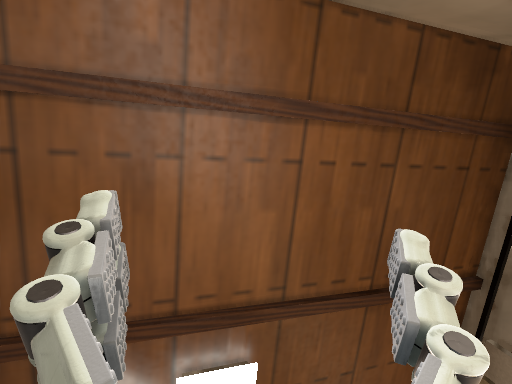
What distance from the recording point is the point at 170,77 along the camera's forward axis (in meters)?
1.569

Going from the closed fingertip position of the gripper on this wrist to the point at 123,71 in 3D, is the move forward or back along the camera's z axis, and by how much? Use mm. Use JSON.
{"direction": "forward", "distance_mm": 1349}

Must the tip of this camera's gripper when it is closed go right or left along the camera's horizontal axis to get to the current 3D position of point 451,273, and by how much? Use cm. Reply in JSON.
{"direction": "right", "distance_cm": 6.8}

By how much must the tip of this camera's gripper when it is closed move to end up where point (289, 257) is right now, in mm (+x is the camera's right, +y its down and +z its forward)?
(217, 405, 1951)

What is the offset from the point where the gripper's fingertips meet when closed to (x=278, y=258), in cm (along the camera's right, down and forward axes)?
(14.4, 40.6, 192.3)

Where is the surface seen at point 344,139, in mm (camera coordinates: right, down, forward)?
(552, -327, 2003)

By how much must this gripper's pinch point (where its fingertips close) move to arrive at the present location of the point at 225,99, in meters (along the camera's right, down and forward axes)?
(-0.155, -0.487, 1.474)

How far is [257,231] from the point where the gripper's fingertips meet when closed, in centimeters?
183.1

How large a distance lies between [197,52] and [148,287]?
4.225 ft

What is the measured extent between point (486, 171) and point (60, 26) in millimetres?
2940

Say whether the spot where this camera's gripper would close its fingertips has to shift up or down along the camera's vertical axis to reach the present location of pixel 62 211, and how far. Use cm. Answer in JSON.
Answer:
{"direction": "down", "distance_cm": 7.3}

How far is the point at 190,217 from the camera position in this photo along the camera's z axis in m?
1.792

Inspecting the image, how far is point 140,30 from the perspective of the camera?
4.836 feet

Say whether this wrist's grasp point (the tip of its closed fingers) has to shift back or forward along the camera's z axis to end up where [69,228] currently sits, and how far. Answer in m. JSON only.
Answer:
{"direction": "back", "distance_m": 0.040}

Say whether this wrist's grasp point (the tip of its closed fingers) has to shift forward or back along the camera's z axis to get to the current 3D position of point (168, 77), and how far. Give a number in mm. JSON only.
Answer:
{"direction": "forward", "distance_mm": 1422}

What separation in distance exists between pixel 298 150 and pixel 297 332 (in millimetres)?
1305

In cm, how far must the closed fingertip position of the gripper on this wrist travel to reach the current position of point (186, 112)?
159.3

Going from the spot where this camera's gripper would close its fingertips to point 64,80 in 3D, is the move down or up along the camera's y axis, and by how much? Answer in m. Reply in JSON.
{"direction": "up", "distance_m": 0.495}

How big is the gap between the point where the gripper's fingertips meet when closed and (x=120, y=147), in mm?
1595

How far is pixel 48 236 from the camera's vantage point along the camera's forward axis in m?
0.101
